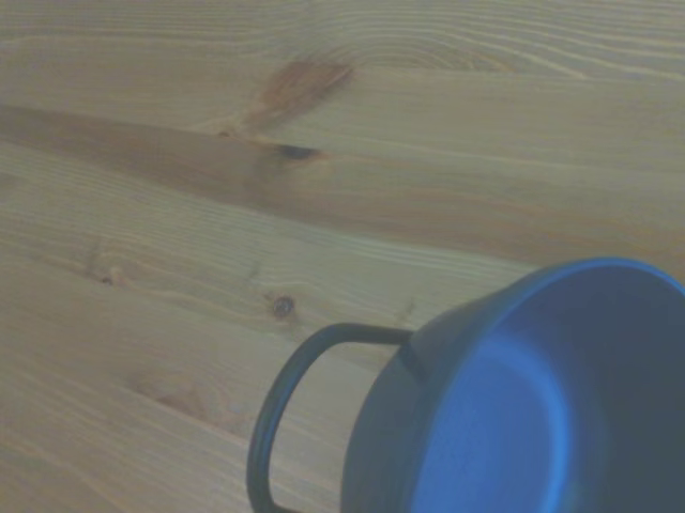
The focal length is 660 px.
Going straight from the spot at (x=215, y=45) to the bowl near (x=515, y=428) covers 27 cm.
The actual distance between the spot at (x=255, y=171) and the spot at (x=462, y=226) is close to 12 cm.
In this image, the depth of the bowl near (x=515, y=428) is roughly 21 cm.
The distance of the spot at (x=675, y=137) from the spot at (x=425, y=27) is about 13 cm.
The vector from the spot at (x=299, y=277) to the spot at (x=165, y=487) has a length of 11 cm.
